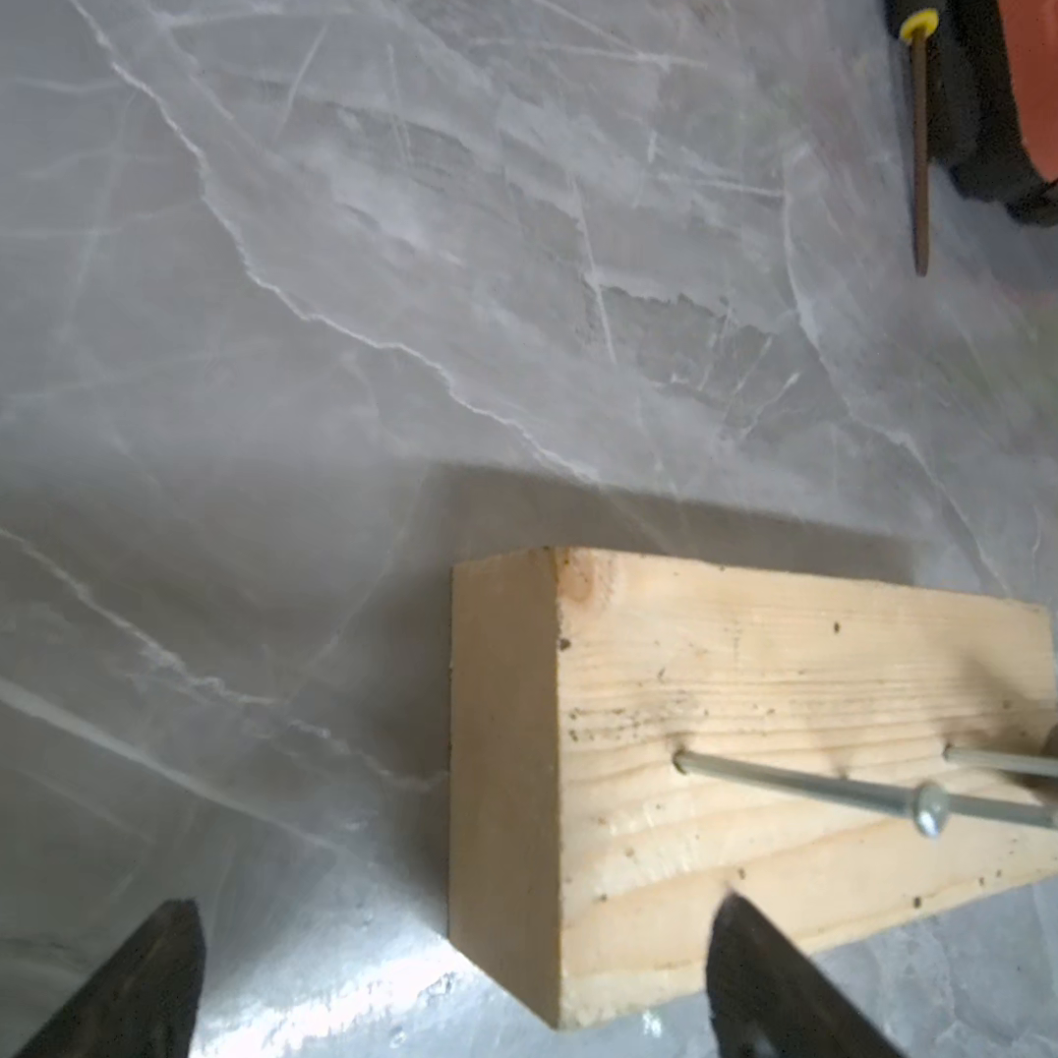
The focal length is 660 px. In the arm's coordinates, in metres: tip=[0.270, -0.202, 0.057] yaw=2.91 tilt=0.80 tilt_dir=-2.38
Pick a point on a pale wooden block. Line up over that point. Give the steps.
Pale wooden block: at (617, 657)
Going straight down, the gripper lands at: (339, 866)
Offset right in the picture ~ 0.038 m
Offset up in the picture ~ 0.039 m
Picture right, in the arm's axes = (cos(yaw), sin(yaw)) = (cos(2.91), sin(2.91)) = (-0.973, 0.230)
Picture up, in the arm's axes = (-sin(yaw), cos(yaw)) = (-0.230, -0.973)
Move = offset right * picture right + offset up * picture up = 0.038 * (-0.973, 0.230) + 0.039 * (-0.230, -0.973) = (-0.046, -0.029) m
Target = tip + move = (0.270, -0.202) + (-0.046, -0.029) = (0.224, -0.231) m
Distance to move = sqrt((-0.046)**2 + (-0.029)**2) = 0.054 m
Already lined up (within 0.02 m)? 0.054 >= 0.02, so no
